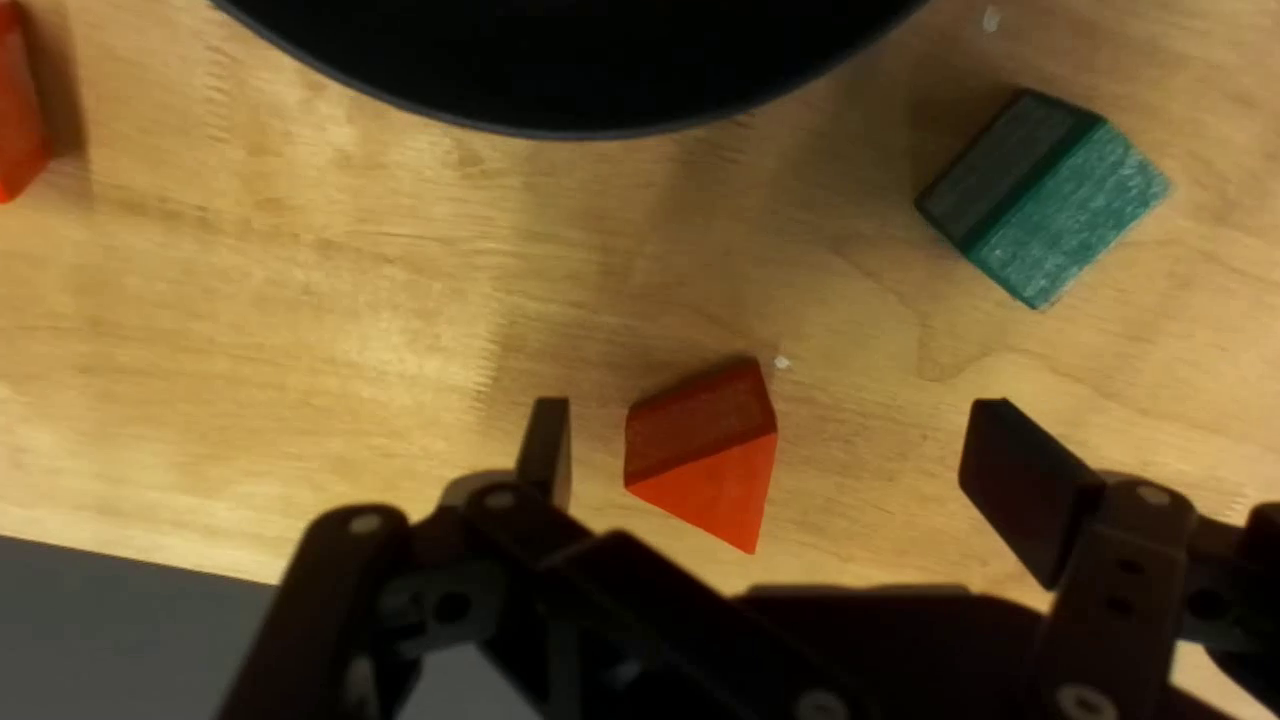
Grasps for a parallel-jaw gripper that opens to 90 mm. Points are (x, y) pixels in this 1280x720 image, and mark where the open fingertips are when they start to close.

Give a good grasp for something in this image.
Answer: [[592, 439], [800, 403]]

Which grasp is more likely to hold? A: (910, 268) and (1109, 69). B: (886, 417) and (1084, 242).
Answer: A

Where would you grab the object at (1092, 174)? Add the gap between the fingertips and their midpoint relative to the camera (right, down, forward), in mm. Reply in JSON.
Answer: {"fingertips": [[855, 201], [1172, 168]], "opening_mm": 82, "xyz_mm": [97, -47, 192]}

